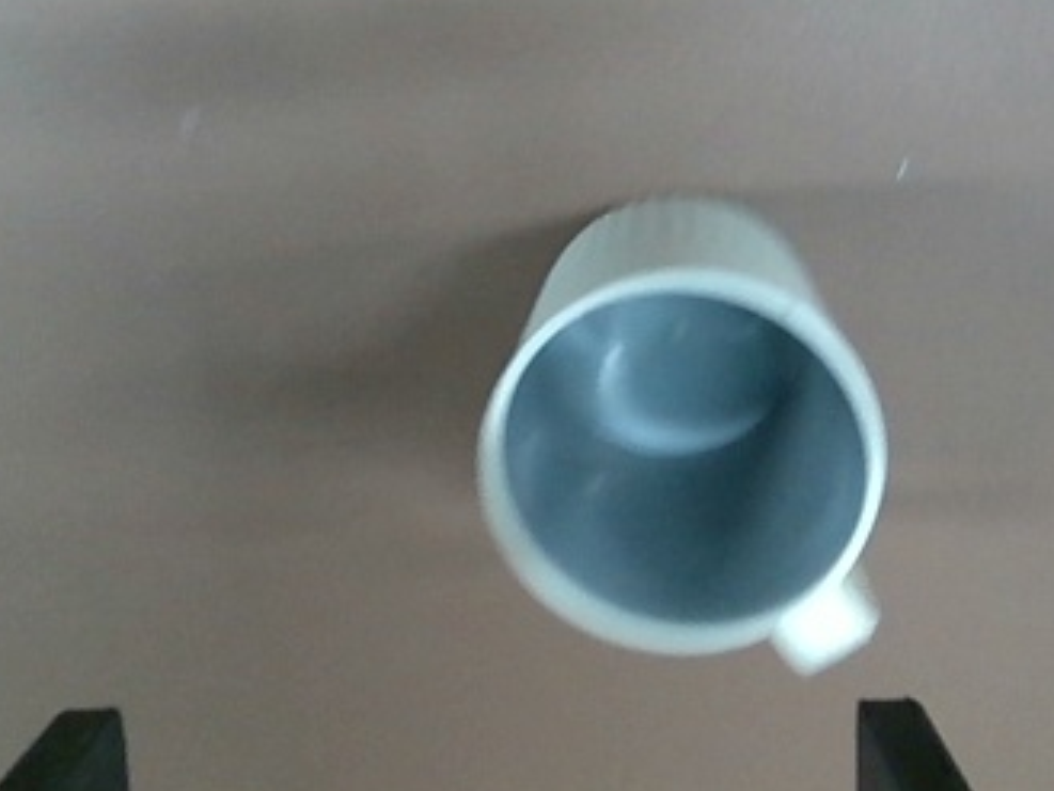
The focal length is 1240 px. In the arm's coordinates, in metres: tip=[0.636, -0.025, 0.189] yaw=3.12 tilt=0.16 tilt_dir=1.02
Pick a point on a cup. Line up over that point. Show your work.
Cup: at (680, 443)
Where the gripper would land: (586, 320)
Offset right in the image ≈ 0.026 m
Offset up in the image ≈ -0.035 m
Image right, in the arm's axes = (cos(yaw), sin(yaw)) = (cos(3.12), sin(3.12)) = (-1.000, 0.022)
Image up, in the arm's axes = (-sin(yaw), cos(yaw)) = (-0.022, -1.000)
Move = offset right × image right + offset up × image up = 0.026 × (-1.000, 0.022) + (-0.035) × (-0.022, -1.000) = (-0.025, 0.036) m
Goal = tip + move = (0.636, -0.025) + (-0.025, 0.036) = (0.611, 0.011) m
Length of the move = √((-0.025)² + 0.036²) = 0.044 m
Lined up already (within 0.02 m)? 0.044 ≥ 0.02, so no
